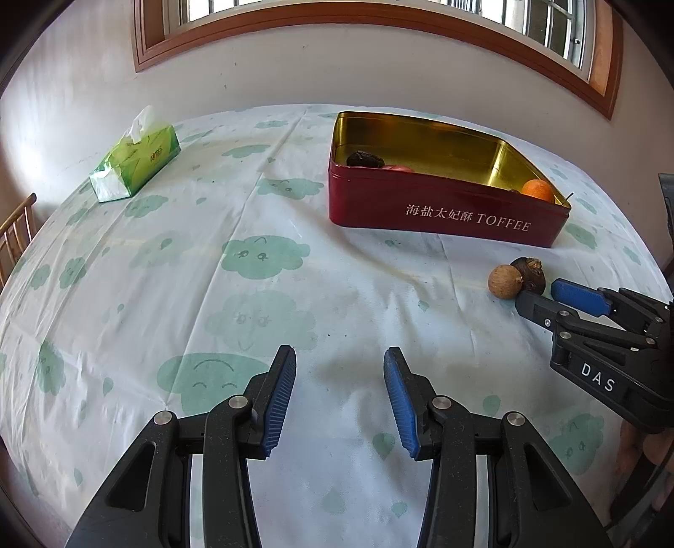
1. Where along the depth axis is the spot at pixel (273, 470), counting from the camera?
About 3.8 inches.
2. From where this photo was taken, how far away is the spot at pixel (311, 440)?
About 4.2 inches.
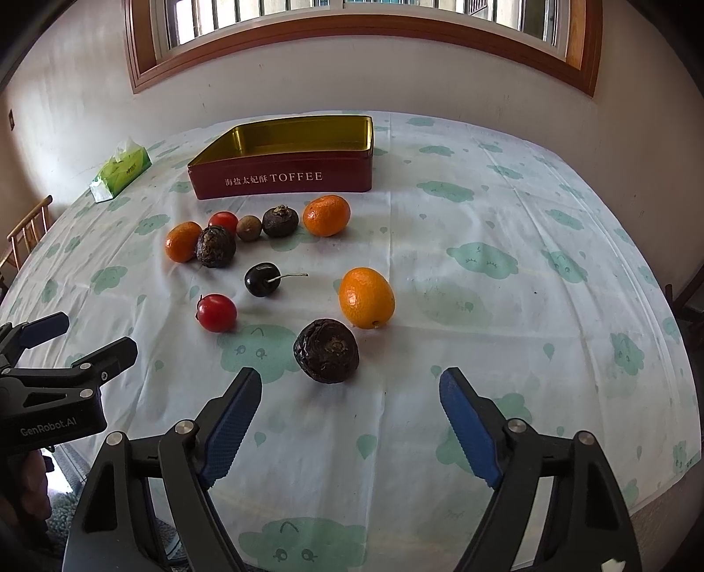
3. Where along the depth axis is the spot at pixel (412, 454), counting from the camera?
About 5.2 inches.
4. From where this photo was taken, how far away is the spot at pixel (438, 382)?
About 6.3 inches.
